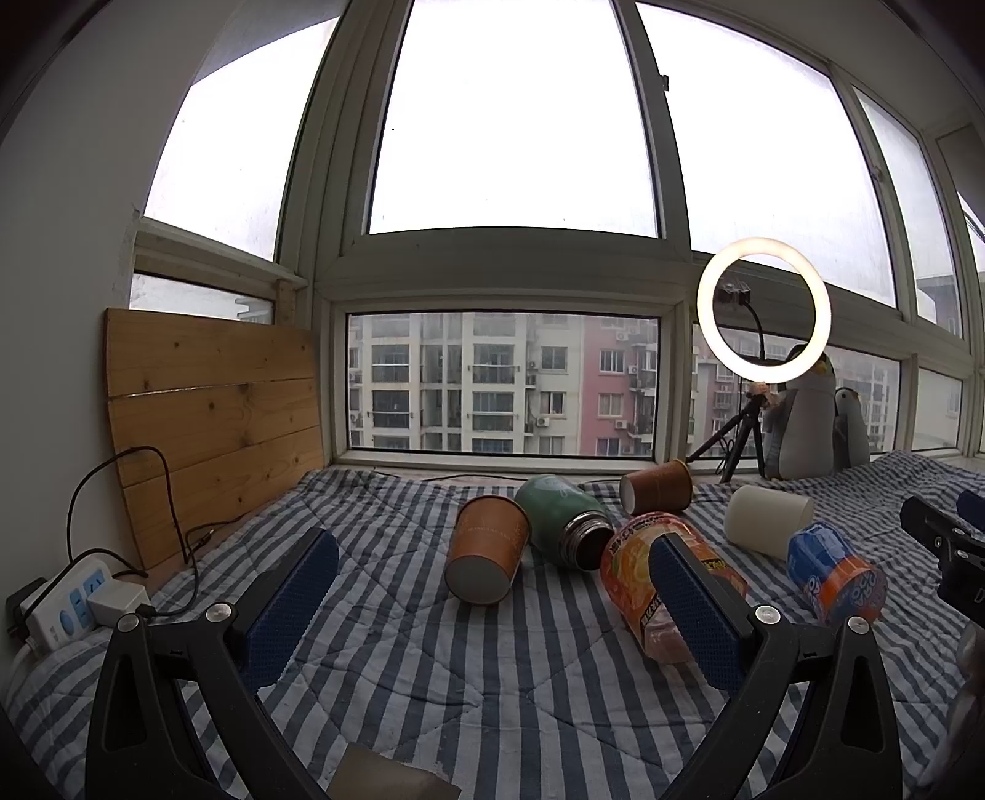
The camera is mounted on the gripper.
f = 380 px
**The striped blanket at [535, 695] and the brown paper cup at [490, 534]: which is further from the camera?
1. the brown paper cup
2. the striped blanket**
1

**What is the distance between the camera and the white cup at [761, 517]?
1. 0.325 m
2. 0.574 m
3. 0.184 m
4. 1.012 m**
1

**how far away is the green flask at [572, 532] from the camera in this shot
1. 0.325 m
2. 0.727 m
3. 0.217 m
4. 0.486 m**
1

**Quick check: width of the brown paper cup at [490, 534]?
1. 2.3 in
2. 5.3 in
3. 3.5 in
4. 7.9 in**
1

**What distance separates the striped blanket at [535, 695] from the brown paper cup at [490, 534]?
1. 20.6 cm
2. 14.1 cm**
2

